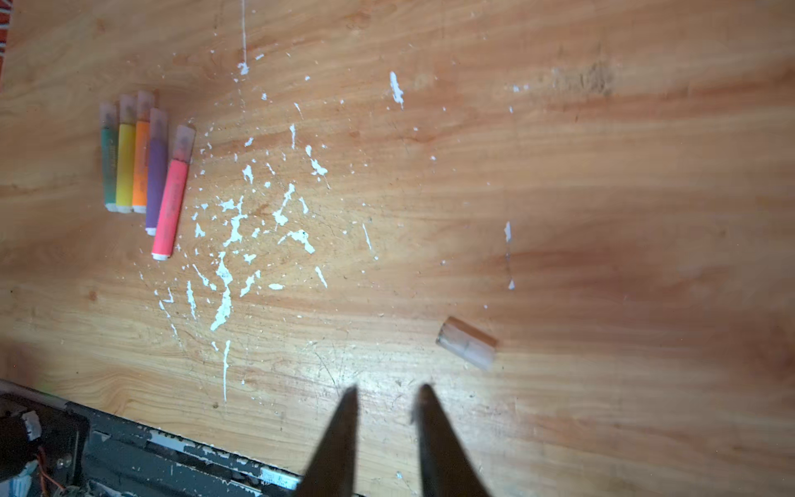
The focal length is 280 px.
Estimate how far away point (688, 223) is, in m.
0.159
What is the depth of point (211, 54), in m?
0.309
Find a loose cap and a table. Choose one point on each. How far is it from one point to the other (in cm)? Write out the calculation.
Loose cap: at (467, 343), depth ~ 18.0 cm
Table: at (603, 172), depth ~ 17.5 cm
Difference in the image plane ~ 13.3 cm
Depth difference = 18.0 - 17.5 = 0.5 cm
Distance = sqrt(difference in the image plane**2 + depth difference**2) = sqrt(13.3**2 + 0.5**2) = 13.3 cm
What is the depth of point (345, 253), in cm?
22.9
